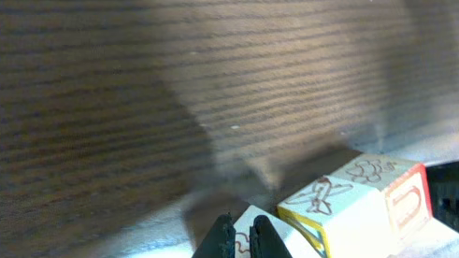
The depth of the block seen at (335, 210) is 11 centimeters.
Compared with the jaws, the block seen at (335, 210) is off to the right.
